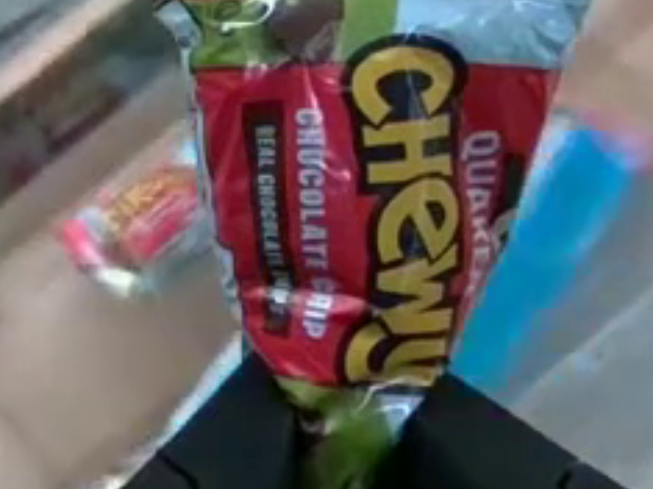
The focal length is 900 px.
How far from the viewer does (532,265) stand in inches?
10.99

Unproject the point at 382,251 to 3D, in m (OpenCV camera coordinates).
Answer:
(0.005, 0.001, 0.083)

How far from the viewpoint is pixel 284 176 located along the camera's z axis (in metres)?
0.083

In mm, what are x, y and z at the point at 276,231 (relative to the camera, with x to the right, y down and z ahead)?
(-5, -1, 84)

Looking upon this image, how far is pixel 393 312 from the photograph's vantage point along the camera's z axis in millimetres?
84

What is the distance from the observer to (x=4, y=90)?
301 mm

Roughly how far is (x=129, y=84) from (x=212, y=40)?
23.5 cm

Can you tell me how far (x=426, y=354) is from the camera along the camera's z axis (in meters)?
0.085

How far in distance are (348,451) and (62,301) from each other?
0.231 metres

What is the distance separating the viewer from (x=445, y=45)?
3.17 inches

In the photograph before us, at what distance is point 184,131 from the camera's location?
312 millimetres

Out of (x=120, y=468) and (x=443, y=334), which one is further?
(x=120, y=468)

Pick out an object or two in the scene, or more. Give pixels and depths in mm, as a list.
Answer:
- red-and-green chocolate chip granola bar (368, 120): 81 mm

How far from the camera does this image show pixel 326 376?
0.274 feet

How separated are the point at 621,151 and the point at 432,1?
0.226 meters

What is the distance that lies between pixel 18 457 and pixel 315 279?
0.765 ft

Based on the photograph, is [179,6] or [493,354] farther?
[493,354]
